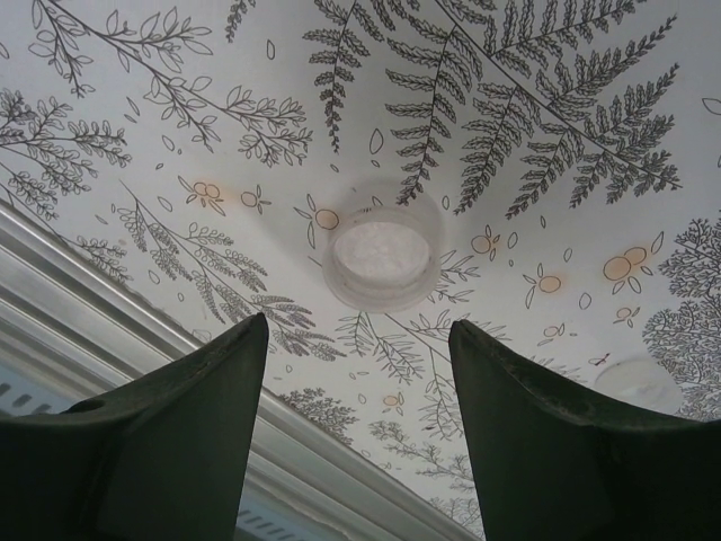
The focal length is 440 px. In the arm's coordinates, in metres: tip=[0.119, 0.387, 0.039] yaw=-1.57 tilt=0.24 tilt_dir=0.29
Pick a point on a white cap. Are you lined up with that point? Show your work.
White cap: at (381, 254)
Where the gripper would land: (363, 274)
Error right in the picture ≈ 0.006 m
Error up in the picture ≈ 0.010 m
Picture right, in the arm's axes = (cos(yaw), sin(yaw)) = (cos(-1.57), sin(-1.57)) = (0.001, -1.000)
Picture up, in the arm's axes = (-sin(yaw), cos(yaw)) = (1.000, 0.001)
Move = error right * picture right + error up * picture up = 0.006 * (0.001, -1.000) + 0.010 * (1.000, 0.001) = (0.010, -0.006) m
New position = tip + move = (0.119, 0.387) + (0.010, -0.006) = (0.129, 0.381) m
Length of the move = sqrt(0.010^2 + (-0.006)^2) = 0.012 m
Lined up (within 0.02 m)? 0.012 < 0.02, so yes
